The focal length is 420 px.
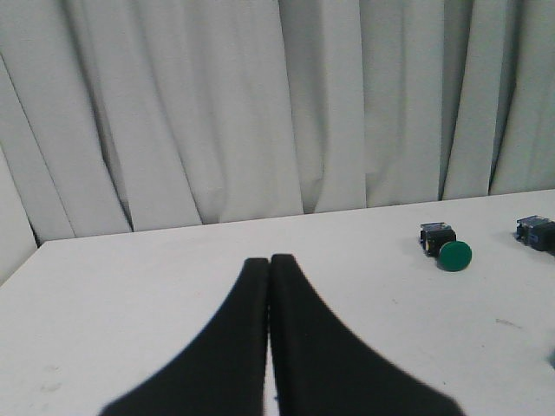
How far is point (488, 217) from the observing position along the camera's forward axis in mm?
634

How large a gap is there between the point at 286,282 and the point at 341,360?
0.035m

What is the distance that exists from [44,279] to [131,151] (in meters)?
0.212

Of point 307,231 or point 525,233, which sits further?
point 307,231

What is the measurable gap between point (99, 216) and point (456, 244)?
521mm

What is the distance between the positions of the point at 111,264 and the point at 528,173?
2.157 feet

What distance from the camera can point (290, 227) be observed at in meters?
0.660

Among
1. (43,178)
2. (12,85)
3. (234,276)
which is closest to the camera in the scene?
(234,276)

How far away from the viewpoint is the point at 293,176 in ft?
2.180

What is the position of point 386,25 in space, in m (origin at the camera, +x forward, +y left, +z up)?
(0.583, -0.148, 0.223)

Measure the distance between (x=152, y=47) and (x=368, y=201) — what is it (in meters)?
0.405

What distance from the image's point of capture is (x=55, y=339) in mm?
469

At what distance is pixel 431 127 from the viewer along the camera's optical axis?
2.105ft

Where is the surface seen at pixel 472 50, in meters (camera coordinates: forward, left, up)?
(0.586, -0.266, 0.189)

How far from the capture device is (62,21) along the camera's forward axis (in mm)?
572

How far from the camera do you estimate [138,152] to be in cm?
62.8

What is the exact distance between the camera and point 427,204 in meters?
0.692

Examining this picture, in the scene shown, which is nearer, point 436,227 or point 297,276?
point 297,276

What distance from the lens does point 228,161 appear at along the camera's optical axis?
64.6cm

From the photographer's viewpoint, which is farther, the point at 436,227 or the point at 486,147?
the point at 486,147

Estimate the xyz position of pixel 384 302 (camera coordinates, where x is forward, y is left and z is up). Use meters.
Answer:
(0.469, -0.117, -0.125)

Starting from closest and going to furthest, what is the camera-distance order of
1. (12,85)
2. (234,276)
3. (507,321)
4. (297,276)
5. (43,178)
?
(297,276) → (507,321) → (234,276) → (12,85) → (43,178)

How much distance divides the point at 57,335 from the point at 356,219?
1.407ft
